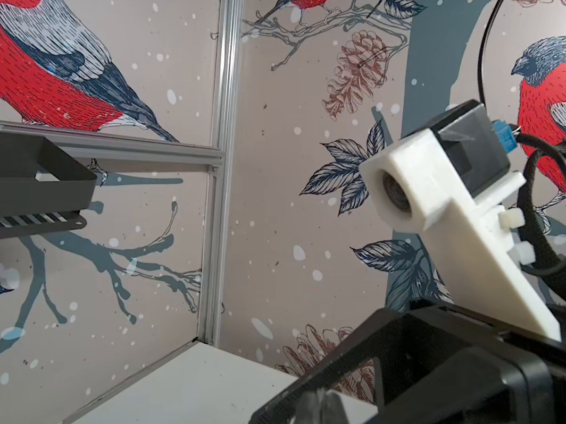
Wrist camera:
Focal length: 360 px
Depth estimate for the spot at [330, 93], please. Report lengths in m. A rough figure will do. 0.72 m.
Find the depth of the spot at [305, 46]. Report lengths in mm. 743 mm.
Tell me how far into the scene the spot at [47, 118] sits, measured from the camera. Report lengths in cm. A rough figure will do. 56 cm.
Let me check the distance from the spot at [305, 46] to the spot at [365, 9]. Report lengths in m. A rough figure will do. 0.14 m.
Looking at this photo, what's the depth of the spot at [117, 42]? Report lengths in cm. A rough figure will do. 63 cm.
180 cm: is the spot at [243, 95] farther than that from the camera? Nope.
